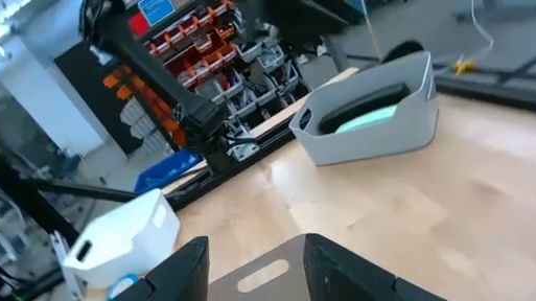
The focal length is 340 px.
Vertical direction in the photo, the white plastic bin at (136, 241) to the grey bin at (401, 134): up.
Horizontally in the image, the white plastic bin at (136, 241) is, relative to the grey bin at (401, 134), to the left.
